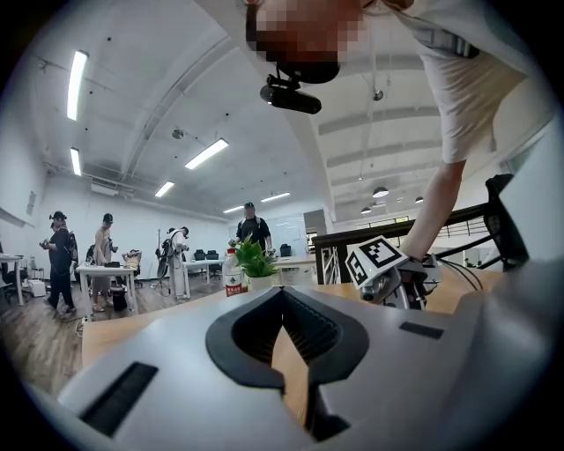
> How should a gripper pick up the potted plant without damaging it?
Grip it gently by the pot rather than the leaves, and keep it upright.
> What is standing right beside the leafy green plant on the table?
A bottle with a red label is standing right beside the plant.
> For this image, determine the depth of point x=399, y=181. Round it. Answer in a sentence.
From where the picture was taken, point x=399, y=181 is about 5.1 meters away.
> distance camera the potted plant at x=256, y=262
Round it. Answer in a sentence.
Judging by eye, the potted plant at x=256, y=262 is 0.6 meters from the camera.
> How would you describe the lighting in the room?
Bright and evenly lit
